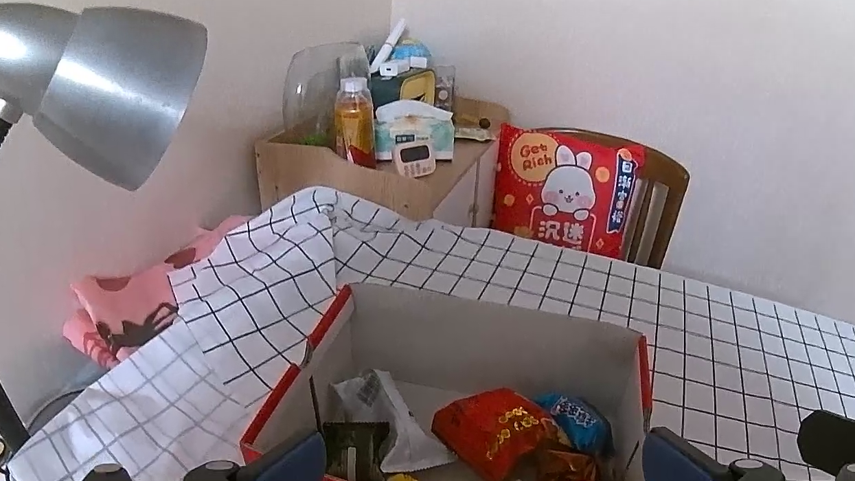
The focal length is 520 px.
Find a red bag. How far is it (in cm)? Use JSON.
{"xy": [494, 426], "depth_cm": 39.5}
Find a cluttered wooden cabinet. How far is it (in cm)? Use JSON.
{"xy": [367, 175], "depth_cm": 78.1}
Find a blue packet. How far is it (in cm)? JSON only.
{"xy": [576, 416], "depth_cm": 42.9}
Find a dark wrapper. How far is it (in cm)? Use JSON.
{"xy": [353, 450], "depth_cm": 37.9}
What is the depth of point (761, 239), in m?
1.253
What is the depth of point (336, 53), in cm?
81.1
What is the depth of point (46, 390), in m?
0.456
